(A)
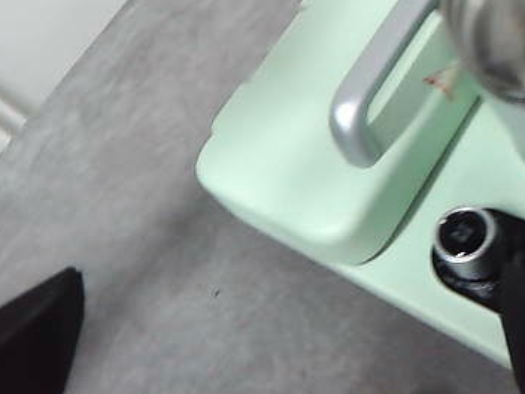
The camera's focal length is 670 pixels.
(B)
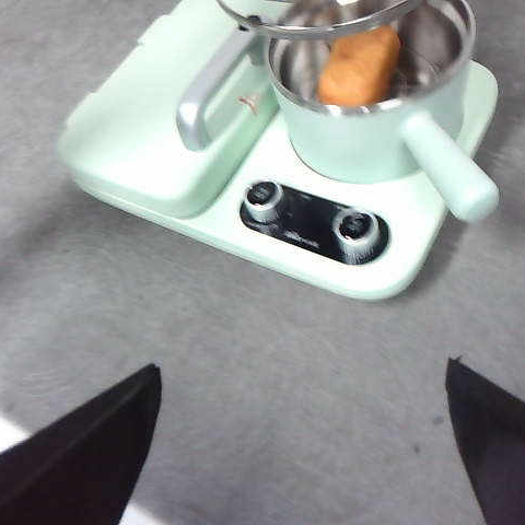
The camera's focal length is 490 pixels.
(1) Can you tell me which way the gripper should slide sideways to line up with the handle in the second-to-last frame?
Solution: right
